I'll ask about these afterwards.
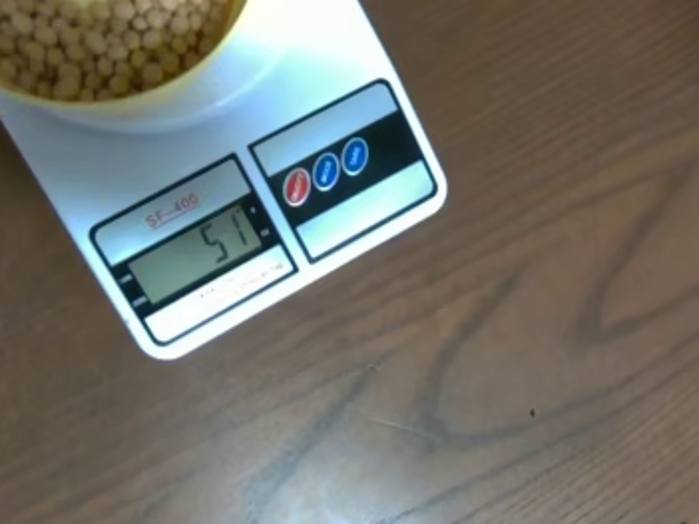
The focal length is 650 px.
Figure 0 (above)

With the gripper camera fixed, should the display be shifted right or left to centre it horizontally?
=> Right.
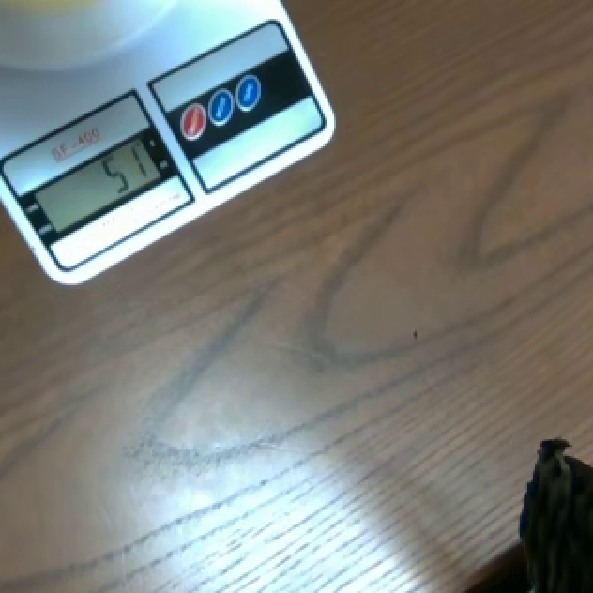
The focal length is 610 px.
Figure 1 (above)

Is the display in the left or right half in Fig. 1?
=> Left.
